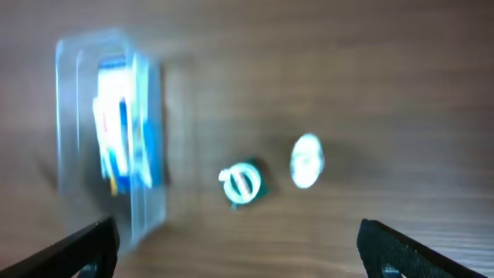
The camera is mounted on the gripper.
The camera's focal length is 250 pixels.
Quick question, how long is the object at (150, 208), in centimetres? Roughly is fine.
Approximately 35 centimeters
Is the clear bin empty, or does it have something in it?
it has something in it
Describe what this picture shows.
A blurry view of a brown wood-look surface with a clear bin holding blue and white items on the left, two small whitish and teal objects near the middle, and dark gripper fingers at the bottom corners.
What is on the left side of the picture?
a clear plastic container
